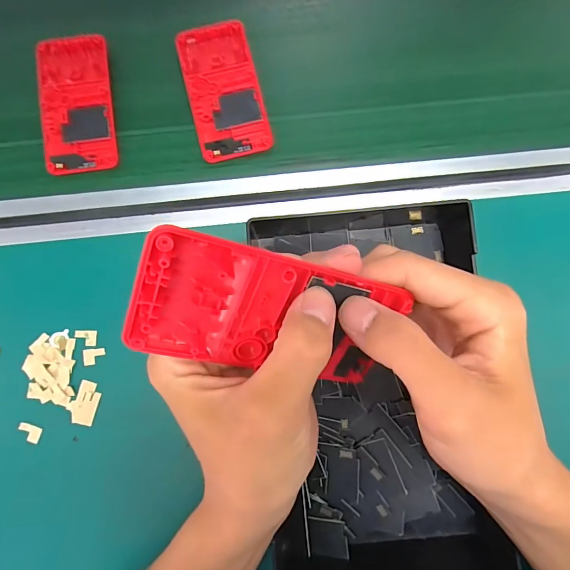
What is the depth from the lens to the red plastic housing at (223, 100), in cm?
33.2
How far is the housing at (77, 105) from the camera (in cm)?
33.0
